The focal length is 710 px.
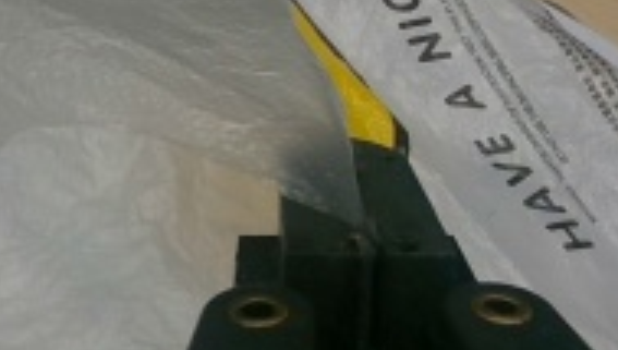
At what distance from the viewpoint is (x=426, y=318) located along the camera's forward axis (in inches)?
3.09

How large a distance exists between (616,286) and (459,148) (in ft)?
0.271

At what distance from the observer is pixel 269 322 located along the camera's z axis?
7.3 centimetres

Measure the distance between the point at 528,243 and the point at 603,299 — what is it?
0.036 m

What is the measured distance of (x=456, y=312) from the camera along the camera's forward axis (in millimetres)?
73

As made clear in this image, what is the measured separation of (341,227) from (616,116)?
0.249m

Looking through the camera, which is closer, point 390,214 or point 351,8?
point 390,214

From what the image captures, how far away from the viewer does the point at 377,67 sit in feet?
1.023

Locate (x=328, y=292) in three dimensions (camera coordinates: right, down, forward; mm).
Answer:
(2, 14, 83)

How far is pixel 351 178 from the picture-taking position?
10.3 cm

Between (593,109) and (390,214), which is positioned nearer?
(390,214)

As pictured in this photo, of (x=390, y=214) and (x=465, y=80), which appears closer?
(x=390, y=214)

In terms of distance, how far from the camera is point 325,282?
3.27 inches

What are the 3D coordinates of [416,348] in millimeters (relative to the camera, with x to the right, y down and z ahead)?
(12, 19, 80)

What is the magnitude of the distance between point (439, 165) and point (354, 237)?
0.730 feet

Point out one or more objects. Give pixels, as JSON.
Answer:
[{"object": "bag", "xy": [302, 184]}]

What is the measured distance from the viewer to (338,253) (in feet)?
0.273

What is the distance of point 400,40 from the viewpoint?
31.1cm
